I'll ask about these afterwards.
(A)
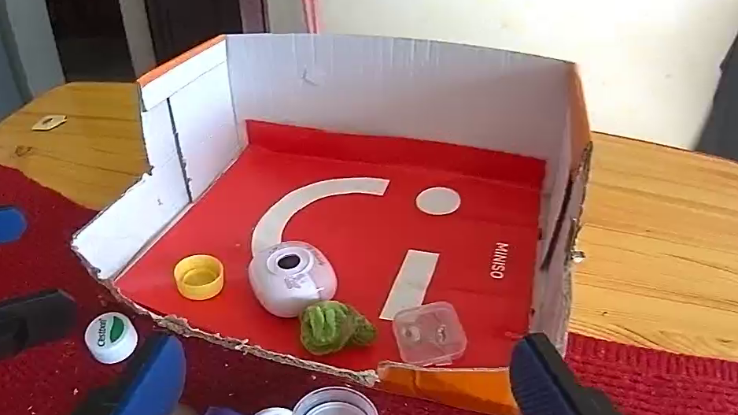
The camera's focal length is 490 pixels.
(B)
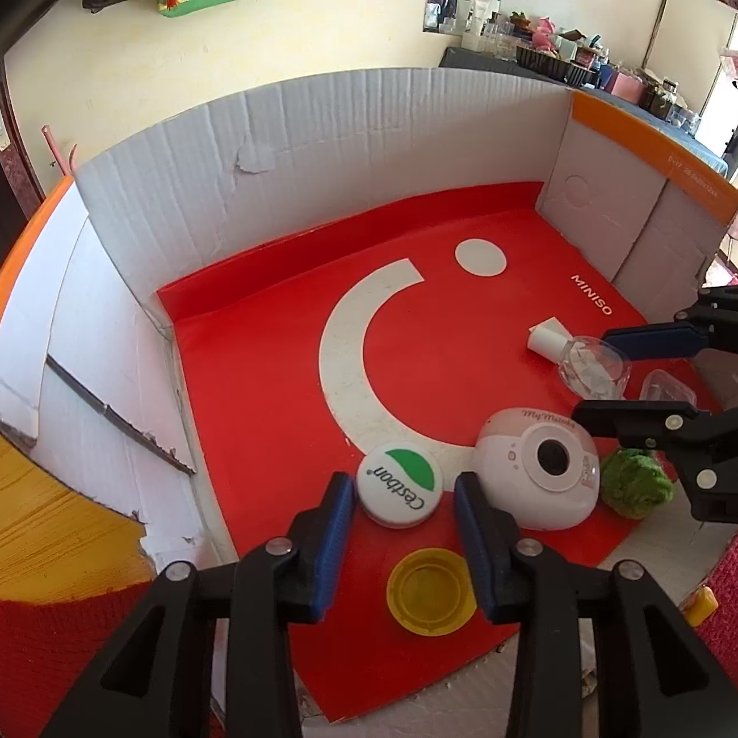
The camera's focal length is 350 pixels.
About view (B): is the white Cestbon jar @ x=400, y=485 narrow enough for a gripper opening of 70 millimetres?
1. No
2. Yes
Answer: 2
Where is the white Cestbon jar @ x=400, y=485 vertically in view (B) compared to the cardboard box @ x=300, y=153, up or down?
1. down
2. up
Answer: 1
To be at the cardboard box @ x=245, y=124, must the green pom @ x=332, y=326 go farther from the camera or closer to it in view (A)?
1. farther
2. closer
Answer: 1
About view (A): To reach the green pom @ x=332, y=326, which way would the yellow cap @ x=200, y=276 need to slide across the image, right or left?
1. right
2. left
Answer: 1
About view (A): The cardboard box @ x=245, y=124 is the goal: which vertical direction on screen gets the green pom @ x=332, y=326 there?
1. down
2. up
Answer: 2
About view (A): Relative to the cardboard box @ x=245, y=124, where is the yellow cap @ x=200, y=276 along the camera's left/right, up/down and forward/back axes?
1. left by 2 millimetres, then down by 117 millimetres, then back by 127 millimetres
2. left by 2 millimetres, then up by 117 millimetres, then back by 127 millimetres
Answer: 1
